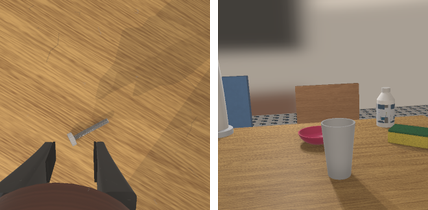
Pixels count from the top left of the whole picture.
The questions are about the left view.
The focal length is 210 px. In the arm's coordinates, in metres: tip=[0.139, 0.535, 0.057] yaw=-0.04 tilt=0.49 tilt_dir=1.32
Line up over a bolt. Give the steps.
Bolt: at (86, 131)
Going straight down, the gripper lands at: (72, 149)
Error right in the image ≈ 0.011 m
Error up in the image ≈ 0.016 m
Image right, in the arm's axes = (cos(yaw), sin(yaw)) = (cos(-0.04), sin(-0.04)) = (0.999, -0.040)
Image up, in the arm's axes = (-sin(yaw), cos(yaw)) = (0.040, 0.999)
Move = error right × image right + error up × image up = 0.011 × (0.999, -0.040) + 0.016 × (0.040, 0.999) = (0.012, 0.016) m
Target = tip + move = (0.139, 0.535) + (0.012, 0.016) = (0.151, 0.551) m
Length of the move = √(0.012² + 0.016²) = 0.02000 m
Lined up to begin with (within 0.02 m)? 0.02000 ≥ 0.02, so no
